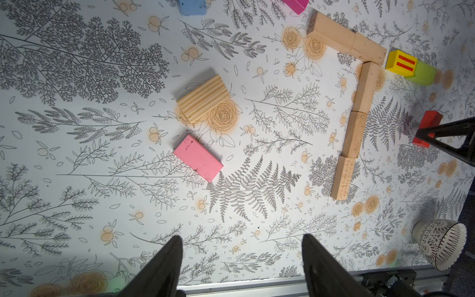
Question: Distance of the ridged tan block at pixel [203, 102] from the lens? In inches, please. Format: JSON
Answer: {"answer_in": 8.0}

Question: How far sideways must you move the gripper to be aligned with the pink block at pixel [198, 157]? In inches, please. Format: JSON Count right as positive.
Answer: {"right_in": -2.1}

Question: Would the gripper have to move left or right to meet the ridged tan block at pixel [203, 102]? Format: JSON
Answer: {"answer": "left"}

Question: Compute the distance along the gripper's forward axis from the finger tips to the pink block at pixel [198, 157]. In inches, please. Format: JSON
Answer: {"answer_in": 4.8}

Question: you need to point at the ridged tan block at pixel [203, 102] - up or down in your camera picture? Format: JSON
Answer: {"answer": "up"}

